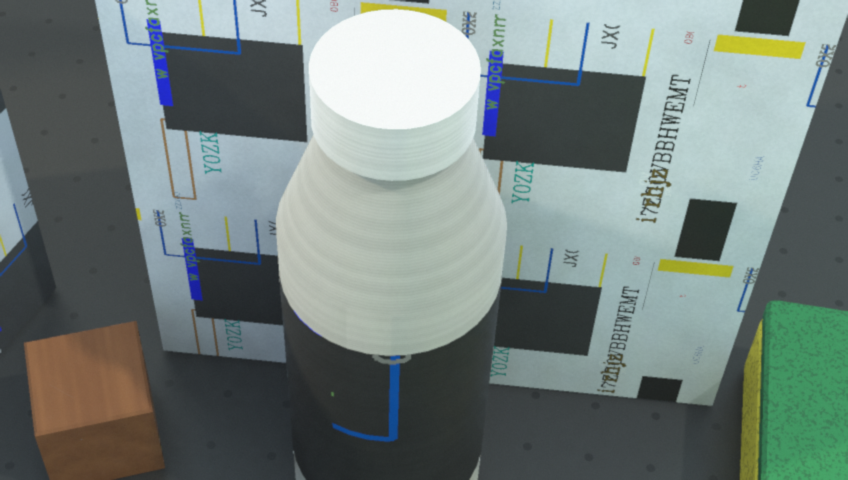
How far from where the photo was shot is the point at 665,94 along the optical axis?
28.3 cm

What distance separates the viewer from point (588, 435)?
1.182ft

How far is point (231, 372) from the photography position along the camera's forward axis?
0.369 m

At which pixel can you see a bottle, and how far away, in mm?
(390, 257), 258 mm

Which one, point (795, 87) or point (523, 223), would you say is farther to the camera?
point (523, 223)

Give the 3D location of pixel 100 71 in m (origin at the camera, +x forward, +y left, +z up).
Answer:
(0.438, 0.100, 0.052)

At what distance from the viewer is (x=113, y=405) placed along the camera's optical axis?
0.330 metres

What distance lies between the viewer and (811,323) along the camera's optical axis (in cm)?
34.9

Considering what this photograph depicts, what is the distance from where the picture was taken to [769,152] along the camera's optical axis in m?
0.293

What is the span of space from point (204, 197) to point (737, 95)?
0.121 m

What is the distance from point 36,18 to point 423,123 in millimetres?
253

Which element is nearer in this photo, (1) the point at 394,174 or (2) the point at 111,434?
(1) the point at 394,174

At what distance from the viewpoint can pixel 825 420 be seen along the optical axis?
1.085 ft

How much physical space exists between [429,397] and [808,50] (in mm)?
102

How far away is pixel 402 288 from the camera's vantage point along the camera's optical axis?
26.2 cm

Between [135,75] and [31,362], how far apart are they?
0.083 metres

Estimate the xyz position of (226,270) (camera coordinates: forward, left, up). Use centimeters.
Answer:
(34.2, 4.8, -0.7)

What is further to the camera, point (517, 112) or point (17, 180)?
point (17, 180)
